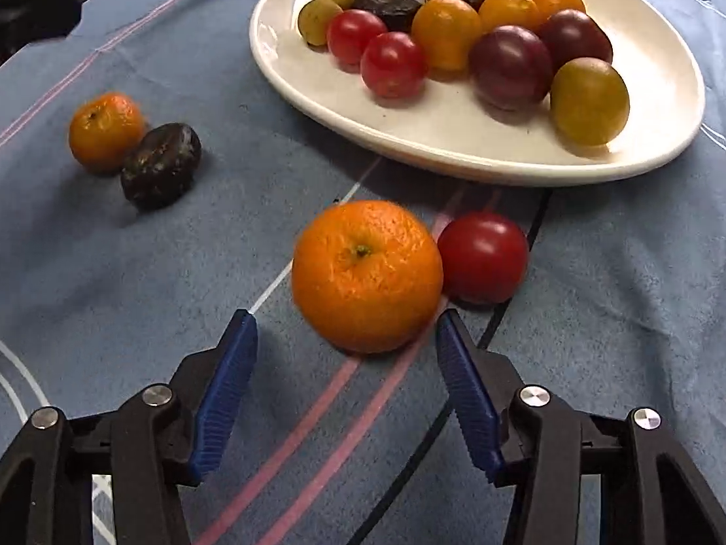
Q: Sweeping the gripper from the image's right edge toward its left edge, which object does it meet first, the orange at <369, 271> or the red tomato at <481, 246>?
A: the red tomato
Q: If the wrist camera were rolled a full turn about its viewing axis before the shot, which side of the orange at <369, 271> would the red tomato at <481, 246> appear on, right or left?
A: right
